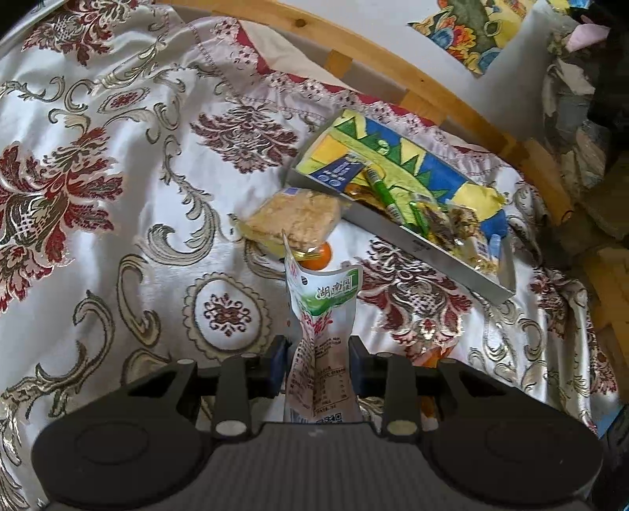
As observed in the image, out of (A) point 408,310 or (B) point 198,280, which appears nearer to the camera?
(B) point 198,280

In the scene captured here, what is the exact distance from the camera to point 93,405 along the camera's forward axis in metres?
0.055

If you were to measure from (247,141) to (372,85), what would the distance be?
1.124ft

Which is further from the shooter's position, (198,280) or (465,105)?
(465,105)

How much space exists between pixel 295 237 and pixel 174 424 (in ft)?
0.701

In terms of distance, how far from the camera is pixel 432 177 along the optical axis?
1.588ft

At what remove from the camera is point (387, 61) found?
47.1cm

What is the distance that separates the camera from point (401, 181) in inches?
17.62

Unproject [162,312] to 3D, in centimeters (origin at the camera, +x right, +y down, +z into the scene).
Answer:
(-10.8, 2.7, 18.1)

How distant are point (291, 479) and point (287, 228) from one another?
0.237 meters

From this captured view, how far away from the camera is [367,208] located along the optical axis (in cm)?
32.5

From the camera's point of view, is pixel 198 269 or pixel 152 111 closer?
pixel 198 269

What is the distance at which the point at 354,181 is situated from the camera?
36.9 centimetres

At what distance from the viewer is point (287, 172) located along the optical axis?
330 mm

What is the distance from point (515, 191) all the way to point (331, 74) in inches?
17.83

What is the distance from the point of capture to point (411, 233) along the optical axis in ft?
1.079

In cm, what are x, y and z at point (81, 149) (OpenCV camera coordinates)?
(-21.6, -11.3, 18.3)

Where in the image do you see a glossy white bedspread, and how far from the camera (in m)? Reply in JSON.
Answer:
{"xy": [130, 220], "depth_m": 0.192}
